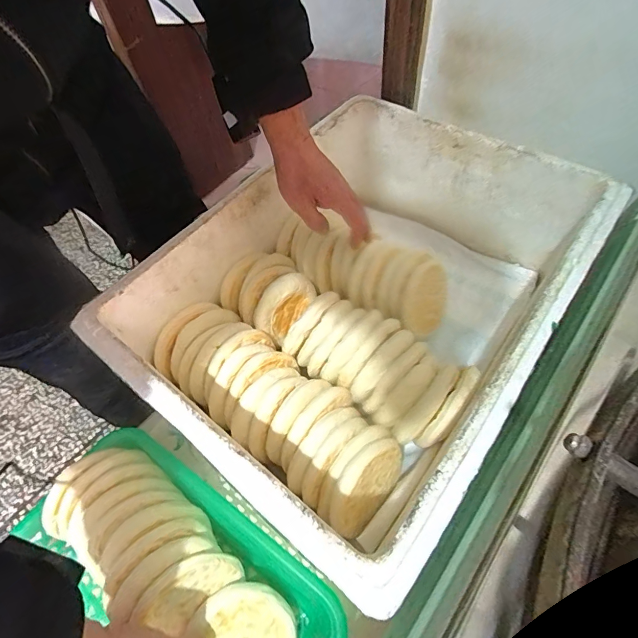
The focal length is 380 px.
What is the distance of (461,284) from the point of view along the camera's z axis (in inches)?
26.87

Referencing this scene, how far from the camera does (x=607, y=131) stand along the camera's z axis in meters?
0.69

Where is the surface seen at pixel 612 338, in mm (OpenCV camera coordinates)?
(228, 15, 298)

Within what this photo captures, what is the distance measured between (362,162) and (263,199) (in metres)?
0.25

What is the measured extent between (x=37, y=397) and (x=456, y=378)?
1.13m

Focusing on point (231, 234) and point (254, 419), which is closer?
point (254, 419)

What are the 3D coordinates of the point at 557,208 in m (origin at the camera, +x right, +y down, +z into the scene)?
(0.342, -0.159, 0.547)

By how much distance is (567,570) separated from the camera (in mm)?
144

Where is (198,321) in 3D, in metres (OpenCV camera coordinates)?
(-0.170, 0.003, 0.541)

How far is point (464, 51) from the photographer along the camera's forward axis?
53.9 cm

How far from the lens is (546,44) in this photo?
0.44 meters

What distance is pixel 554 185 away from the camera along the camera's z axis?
527 mm

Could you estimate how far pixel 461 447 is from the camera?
1.038 ft

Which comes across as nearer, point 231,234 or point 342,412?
point 342,412

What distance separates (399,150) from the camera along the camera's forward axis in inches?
25.37

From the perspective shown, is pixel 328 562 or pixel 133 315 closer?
pixel 328 562

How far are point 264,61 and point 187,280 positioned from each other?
0.886ft

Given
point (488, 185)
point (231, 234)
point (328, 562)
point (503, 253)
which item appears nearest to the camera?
point (328, 562)

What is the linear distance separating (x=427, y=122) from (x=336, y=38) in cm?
28.1

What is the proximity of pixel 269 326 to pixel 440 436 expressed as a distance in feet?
0.88

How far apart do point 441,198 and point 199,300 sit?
1.448 feet

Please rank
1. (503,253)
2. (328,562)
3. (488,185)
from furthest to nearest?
(503,253)
(488,185)
(328,562)

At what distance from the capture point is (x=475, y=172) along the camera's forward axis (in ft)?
1.93
